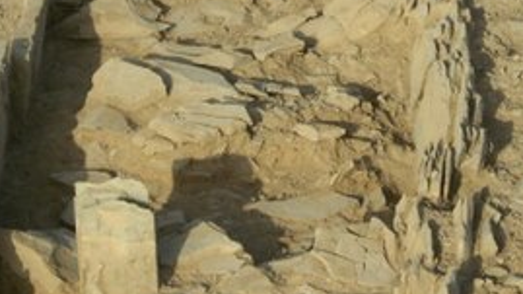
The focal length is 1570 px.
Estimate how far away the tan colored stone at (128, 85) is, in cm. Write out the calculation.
Edges: (92, 74), (166, 98)
Actual size ≈ 37.7 cm
Apparent size = sqrt((166 - 92)^2 + (98 - 74)^2) = 78 px
Depth = focal length * actual size / apparent size = 1570 * 37.7 / 78 = 758.8 cm
